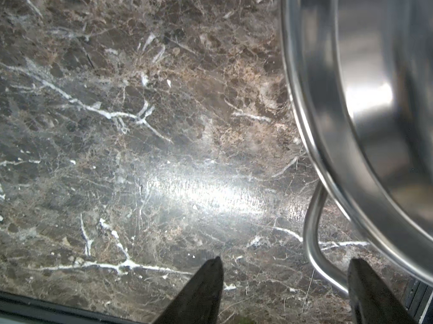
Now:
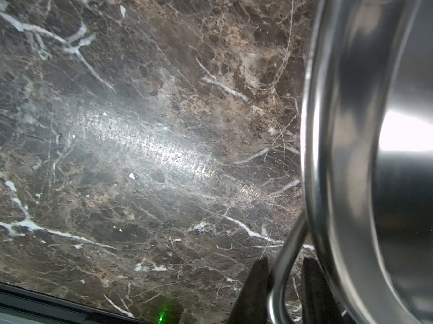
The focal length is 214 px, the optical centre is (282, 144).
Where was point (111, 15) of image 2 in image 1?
[162, 88]
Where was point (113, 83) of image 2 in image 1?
[170, 137]
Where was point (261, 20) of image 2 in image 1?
[267, 54]
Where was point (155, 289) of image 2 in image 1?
[230, 308]
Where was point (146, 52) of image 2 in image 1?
[189, 106]
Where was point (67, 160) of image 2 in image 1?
[148, 205]
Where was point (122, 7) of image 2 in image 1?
[168, 80]
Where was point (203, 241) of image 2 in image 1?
[261, 254]
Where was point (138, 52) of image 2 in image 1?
[183, 108]
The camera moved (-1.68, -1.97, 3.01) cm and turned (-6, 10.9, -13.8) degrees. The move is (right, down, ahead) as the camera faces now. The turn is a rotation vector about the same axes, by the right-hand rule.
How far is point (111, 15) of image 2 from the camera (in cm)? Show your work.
Match in image 1: (162, 88)
Lens distortion: small, but non-square pixels can throw off triangulation
Depth by eye: about 19.2 cm
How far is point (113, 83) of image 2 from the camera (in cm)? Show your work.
Match in image 1: (170, 137)
Lens distortion: small
Corrected for the turn = (170, 137) rotated by (6, -10.9, 13.8) degrees = (118, 76)
Shift in y = 76 - 83 = -7 px, too small to triangulate
Depth by eye: about 21.2 cm
